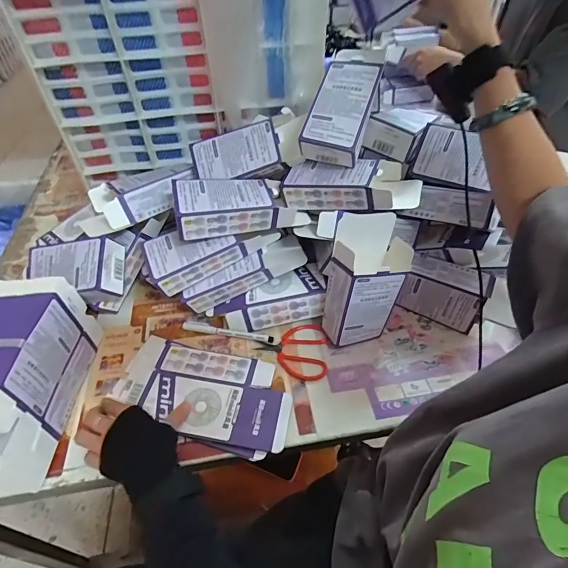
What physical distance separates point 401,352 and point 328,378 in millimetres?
118

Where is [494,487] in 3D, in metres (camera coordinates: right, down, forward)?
(0.131, 0.127, 0.234)

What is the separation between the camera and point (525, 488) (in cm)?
22.0

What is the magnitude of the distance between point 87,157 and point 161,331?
0.331 m

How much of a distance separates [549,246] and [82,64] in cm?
63.6

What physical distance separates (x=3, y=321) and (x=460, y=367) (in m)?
0.586

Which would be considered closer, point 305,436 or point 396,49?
point 305,436

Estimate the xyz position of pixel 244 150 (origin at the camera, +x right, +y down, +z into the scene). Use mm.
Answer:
(-57, -196, 550)

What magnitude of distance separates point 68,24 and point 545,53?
0.990m

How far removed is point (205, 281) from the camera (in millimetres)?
548

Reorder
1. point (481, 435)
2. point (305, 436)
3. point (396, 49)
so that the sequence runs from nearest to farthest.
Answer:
point (481, 435), point (305, 436), point (396, 49)

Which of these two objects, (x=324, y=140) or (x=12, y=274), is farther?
(x=12, y=274)

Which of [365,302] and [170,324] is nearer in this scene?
[365,302]

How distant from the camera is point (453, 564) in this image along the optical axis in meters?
0.240

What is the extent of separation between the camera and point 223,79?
0.570 meters

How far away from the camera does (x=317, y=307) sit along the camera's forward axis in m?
0.559

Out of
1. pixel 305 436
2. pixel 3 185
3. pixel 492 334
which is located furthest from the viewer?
pixel 3 185

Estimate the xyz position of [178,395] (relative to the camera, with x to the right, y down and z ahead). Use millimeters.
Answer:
(-139, 147, 493)

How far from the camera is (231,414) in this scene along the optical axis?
472 mm

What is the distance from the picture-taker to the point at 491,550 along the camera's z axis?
0.218m

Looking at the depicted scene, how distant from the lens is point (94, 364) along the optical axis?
1.761 ft

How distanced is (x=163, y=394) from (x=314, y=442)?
0.205 m

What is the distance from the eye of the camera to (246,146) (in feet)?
1.810
